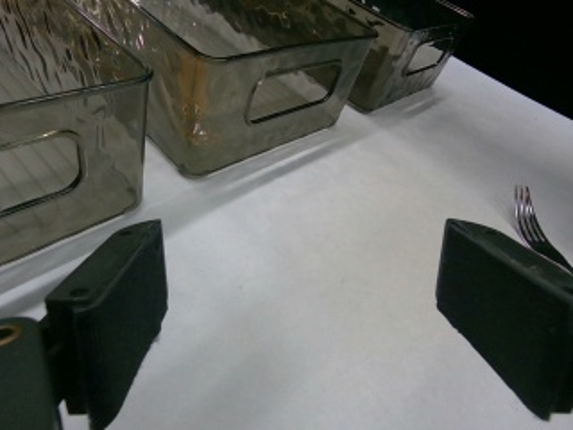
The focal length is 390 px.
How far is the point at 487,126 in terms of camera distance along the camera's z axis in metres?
0.413

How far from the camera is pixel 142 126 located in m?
0.167

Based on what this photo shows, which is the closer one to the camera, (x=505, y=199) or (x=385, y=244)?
(x=385, y=244)

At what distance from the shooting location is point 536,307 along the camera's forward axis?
0.074 metres

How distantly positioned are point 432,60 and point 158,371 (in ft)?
1.211

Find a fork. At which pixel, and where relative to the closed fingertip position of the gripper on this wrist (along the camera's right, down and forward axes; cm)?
[539,235], offset (18.2, 0.8, 18.0)

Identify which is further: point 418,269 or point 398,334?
point 418,269

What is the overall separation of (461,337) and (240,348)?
0.119m

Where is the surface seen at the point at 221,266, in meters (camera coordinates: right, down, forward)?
(-0.033, 0.026, 0.195)

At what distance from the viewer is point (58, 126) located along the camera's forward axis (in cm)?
13.5

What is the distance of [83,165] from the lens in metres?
0.155

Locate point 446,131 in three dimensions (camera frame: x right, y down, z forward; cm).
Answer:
(15.2, -7.9, 37.6)

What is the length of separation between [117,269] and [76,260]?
120 mm

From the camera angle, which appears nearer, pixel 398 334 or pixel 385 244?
pixel 398 334

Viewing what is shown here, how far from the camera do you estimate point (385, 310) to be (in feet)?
0.674

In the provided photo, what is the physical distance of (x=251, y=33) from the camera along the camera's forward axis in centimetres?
35.2

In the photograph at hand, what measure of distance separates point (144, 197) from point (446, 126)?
0.301 m

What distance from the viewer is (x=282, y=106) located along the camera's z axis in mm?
317
